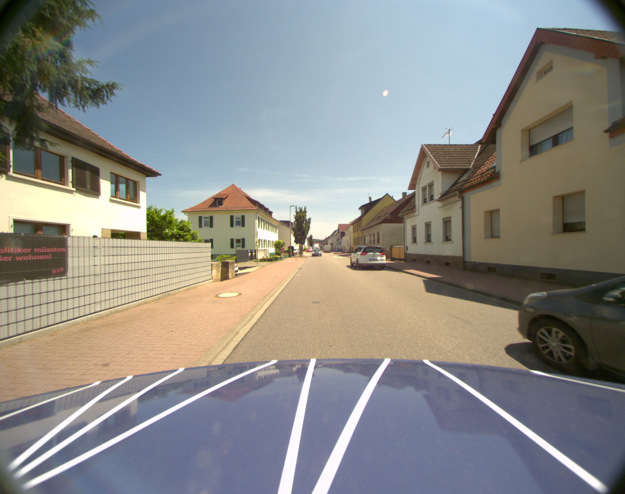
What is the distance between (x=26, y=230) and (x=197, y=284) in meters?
5.86

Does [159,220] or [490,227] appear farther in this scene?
[159,220]

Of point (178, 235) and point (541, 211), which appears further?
point (178, 235)

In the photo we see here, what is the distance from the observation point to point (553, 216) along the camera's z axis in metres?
7.68

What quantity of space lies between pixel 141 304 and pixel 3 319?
265 cm

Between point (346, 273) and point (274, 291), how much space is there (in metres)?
6.22

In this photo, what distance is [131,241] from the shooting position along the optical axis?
12120 millimetres

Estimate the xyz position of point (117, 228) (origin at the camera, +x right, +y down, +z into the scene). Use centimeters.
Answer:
(-968, -105, 1083)

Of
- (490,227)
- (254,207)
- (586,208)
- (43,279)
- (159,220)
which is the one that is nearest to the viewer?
(43,279)

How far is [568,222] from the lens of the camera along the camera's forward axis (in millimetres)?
7533

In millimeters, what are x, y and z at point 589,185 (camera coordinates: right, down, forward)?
(8335, -1935, 6629)

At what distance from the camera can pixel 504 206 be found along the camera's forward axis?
965cm

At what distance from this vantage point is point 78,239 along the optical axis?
904 cm

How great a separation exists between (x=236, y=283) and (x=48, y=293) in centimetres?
683

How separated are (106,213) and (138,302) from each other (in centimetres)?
735

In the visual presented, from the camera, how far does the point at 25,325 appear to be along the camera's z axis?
361 cm

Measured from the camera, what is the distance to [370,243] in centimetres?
3491

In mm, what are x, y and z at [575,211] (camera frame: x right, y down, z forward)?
(8722, -1248, 7317)

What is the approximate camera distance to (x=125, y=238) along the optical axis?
12.1m

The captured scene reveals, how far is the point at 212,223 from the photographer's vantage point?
34505 mm

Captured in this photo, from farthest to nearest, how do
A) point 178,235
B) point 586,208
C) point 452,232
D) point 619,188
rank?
point 178,235 → point 452,232 → point 586,208 → point 619,188

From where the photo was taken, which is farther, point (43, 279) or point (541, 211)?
point (541, 211)

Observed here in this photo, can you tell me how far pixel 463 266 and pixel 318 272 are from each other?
8.58 m
